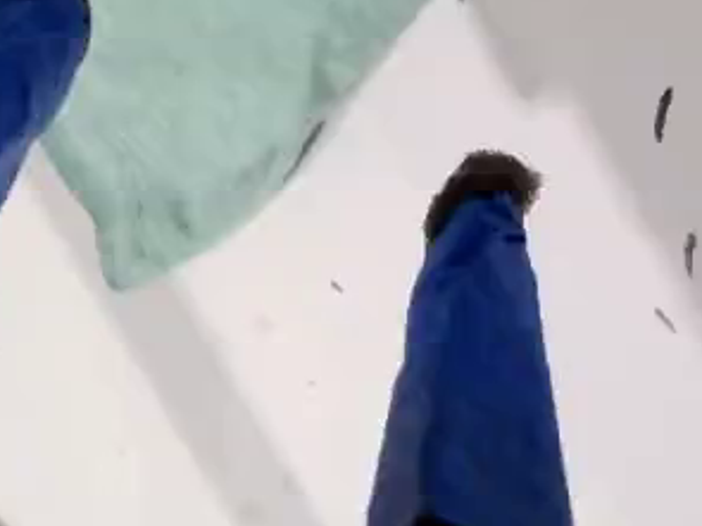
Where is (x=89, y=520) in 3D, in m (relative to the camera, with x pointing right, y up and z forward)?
(-0.086, -0.085, 0.391)

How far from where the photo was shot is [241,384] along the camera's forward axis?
1.063 feet

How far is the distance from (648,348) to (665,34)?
2.73 inches

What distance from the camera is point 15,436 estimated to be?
0.40 metres

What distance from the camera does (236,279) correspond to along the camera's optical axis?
1.006 feet

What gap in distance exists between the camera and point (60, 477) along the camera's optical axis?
390 millimetres

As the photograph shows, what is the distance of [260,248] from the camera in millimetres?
298

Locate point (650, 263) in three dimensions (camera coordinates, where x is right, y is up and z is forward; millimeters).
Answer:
(63, 0, 240)

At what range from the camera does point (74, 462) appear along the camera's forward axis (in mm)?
382

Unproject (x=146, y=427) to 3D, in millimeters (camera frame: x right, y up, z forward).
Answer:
(-61, -49, 355)

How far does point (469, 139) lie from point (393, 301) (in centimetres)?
4.9

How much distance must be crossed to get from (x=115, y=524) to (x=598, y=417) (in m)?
0.19

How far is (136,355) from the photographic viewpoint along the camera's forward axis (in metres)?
0.34

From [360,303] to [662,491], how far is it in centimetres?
8.5

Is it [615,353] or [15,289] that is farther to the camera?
[15,289]

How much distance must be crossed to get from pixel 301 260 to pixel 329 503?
0.07 m

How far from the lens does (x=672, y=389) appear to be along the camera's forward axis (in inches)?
9.85

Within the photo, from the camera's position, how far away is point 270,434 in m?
0.33
